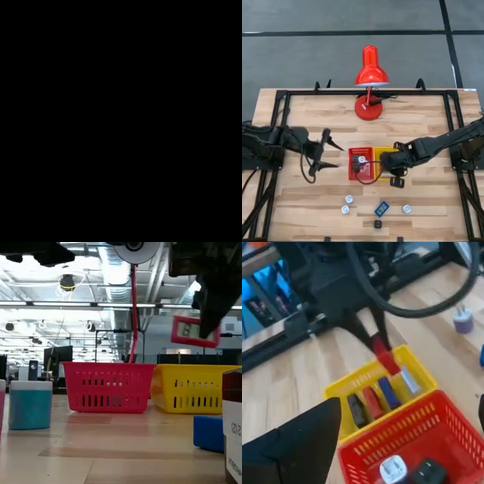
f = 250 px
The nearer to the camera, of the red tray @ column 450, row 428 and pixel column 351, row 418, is the red tray @ column 450, row 428.
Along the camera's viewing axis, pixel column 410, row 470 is 31.0 centimeters out.
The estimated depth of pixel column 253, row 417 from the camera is 53.0 centimeters.
